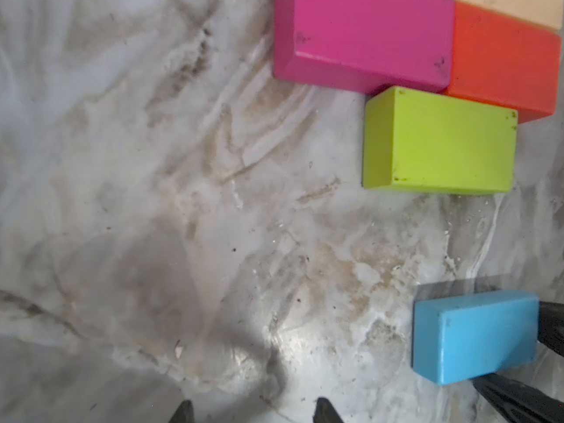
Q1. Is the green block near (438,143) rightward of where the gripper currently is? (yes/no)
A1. Yes.

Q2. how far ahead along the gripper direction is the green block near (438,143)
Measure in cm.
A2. 4.5 centimeters.

